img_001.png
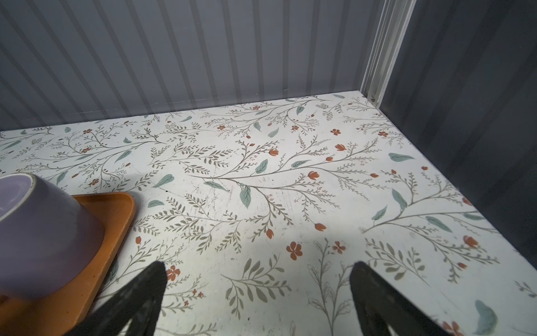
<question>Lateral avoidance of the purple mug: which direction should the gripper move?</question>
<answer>Right.</answer>
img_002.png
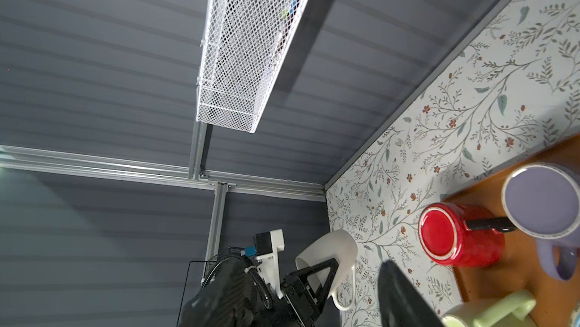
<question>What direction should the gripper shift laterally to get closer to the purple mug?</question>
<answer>Right.</answer>
